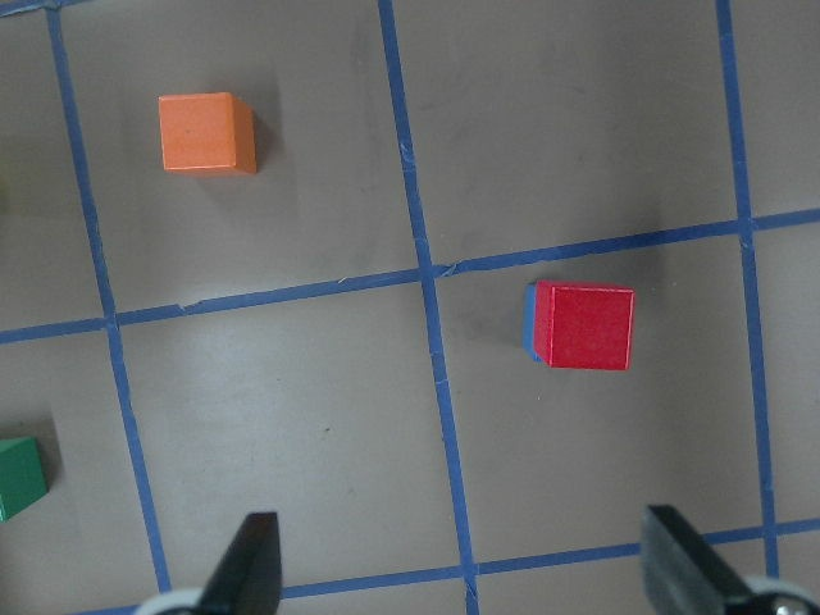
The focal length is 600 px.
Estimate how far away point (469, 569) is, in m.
0.470
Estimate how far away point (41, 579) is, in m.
0.482
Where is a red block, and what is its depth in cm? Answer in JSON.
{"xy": [582, 327], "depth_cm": 36.2}
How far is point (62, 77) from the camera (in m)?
0.435
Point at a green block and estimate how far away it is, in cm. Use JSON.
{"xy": [21, 470], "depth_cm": 44.6}
